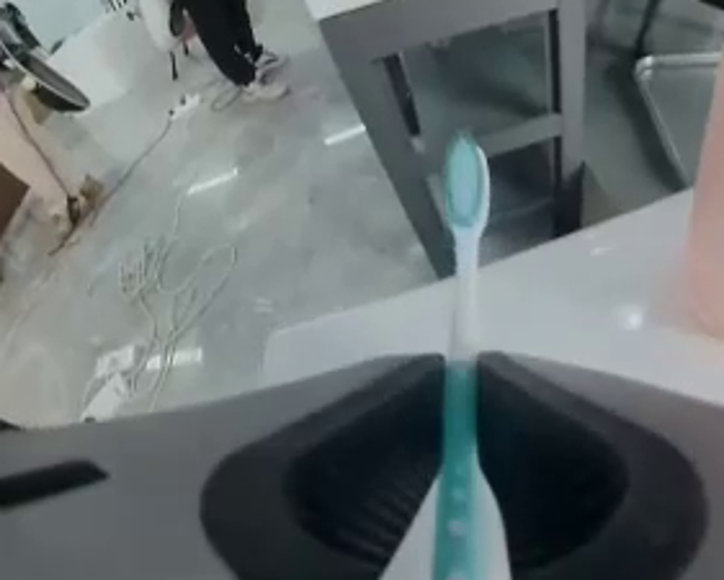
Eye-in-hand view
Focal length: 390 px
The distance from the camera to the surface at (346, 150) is one hundred fifty-two centimetres.
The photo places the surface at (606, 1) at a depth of ninety centimetres.
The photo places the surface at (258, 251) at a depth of one hundred forty-three centimetres.
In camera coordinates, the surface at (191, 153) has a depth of one hundred ninety-four centimetres.
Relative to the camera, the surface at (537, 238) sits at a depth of ninety-one centimetres.
